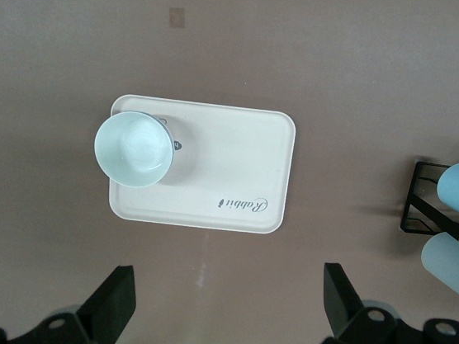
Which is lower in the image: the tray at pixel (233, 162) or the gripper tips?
the gripper tips
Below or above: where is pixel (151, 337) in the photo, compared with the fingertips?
below
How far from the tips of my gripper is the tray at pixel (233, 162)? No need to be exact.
around 39 centimeters
